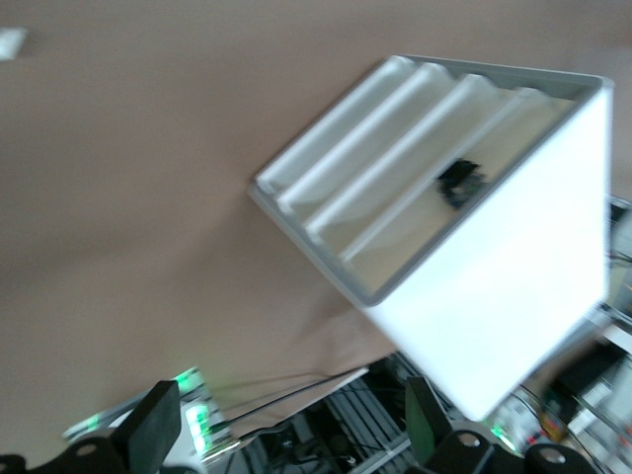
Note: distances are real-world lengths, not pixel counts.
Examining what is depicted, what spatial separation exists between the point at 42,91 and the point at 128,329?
1.001ft

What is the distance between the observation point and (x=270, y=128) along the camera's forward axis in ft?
1.593

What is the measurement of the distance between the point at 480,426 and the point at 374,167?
29.4 centimetres

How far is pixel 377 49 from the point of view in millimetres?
507

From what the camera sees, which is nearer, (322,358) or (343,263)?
(343,263)

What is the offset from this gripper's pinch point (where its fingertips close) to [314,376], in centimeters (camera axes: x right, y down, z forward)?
(0.1, 20.8, 59.7)

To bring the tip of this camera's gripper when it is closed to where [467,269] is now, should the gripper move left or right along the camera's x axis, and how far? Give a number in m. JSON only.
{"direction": "right", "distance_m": 0.138}

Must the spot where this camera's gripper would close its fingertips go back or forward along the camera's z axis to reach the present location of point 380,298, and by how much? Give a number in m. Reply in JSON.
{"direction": "forward", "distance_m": 0.134}

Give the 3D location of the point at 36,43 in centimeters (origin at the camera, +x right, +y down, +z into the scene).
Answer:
(-25.5, -17.8, 34.3)

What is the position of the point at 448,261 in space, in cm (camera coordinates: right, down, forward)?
(10.5, 1.6, 31.0)

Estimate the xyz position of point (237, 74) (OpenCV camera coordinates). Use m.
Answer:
(-0.094, -0.191, 0.437)

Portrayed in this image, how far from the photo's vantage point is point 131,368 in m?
0.546

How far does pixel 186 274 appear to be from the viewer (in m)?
0.520

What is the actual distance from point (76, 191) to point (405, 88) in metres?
0.391

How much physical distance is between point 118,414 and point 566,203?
25.49 inches

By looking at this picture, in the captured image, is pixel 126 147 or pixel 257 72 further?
pixel 257 72

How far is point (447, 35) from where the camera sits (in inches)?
21.60

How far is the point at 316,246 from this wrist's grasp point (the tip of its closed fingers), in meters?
0.225

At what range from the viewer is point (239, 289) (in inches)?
22.68

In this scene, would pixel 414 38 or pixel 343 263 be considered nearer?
pixel 343 263

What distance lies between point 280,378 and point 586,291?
50.9cm

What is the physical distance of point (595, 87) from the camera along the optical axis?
0.313 metres

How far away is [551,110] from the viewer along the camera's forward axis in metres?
0.348

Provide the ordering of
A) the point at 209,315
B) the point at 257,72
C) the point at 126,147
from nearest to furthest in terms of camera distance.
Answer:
the point at 126,147 < the point at 257,72 < the point at 209,315

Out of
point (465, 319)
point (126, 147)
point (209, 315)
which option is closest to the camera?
point (465, 319)

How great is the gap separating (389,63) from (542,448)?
1.643 feet

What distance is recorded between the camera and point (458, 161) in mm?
362
